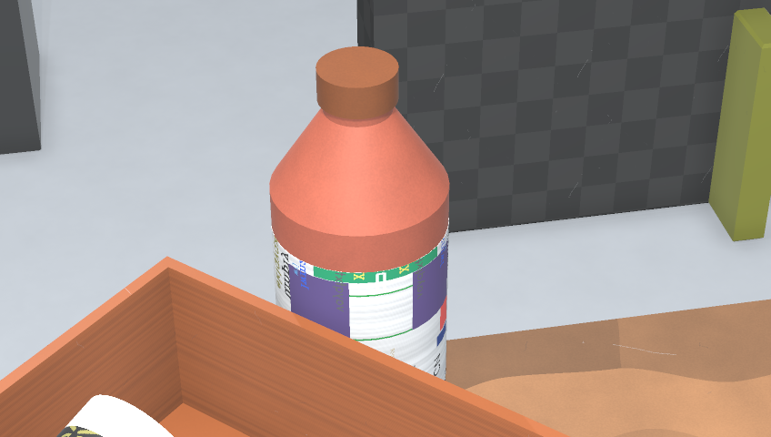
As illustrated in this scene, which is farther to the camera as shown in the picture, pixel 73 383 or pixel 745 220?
pixel 745 220

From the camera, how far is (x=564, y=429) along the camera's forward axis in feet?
2.155

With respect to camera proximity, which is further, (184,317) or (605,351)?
(605,351)

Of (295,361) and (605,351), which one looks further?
(605,351)

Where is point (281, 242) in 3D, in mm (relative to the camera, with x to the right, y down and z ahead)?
(-39, 9, 594)

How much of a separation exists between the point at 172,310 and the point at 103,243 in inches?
60.17

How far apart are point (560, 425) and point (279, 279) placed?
13.9cm

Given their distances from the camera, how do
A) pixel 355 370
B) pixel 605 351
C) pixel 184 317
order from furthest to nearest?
pixel 605 351
pixel 184 317
pixel 355 370

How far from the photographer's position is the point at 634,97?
207.6cm

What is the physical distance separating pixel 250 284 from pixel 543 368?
139.5cm

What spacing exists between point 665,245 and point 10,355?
86.9cm

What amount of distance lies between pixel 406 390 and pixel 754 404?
0.576ft

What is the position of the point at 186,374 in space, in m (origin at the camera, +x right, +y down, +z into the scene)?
(-0.082, 0.065, 0.655)

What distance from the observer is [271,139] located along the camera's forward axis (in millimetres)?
2347

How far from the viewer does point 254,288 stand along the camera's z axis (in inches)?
80.91

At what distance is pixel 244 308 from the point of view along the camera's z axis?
609mm

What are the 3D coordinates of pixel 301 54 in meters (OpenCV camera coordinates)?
(-0.136, -0.266, 2.556)

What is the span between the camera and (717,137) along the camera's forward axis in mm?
2137

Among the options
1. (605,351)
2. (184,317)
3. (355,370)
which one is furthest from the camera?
(605,351)

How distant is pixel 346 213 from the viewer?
571 mm

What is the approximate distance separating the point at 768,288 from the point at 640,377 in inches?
55.89

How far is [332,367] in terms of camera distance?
0.595 m

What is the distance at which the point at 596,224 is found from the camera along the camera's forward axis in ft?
7.107
